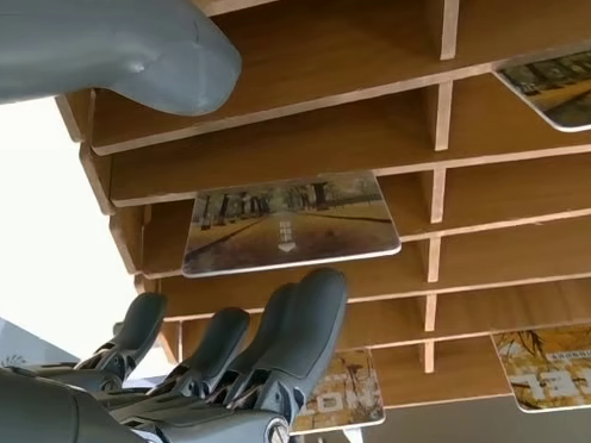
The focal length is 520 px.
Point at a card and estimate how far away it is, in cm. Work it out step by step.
Position in the image: (308, 222)
Opposite edges: (189, 235), (389, 211)
Apparent size = sqrt((389 - 189)^2 + (235 - 211)^2) = 201 px
Real size ≈ 5.5 cm
Depth = focal length * real size / apparent size = 520 * 5.5 / 201 = 14.2 cm
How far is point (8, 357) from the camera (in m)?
1.477
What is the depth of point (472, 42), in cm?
13.2
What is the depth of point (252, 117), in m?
0.142
